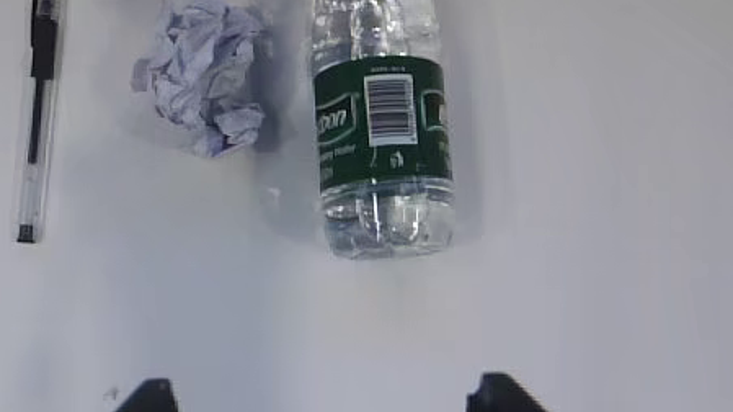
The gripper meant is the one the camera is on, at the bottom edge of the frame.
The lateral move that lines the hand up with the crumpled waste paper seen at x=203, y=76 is 4.6cm to the left.
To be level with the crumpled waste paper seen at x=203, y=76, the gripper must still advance 24.7cm.
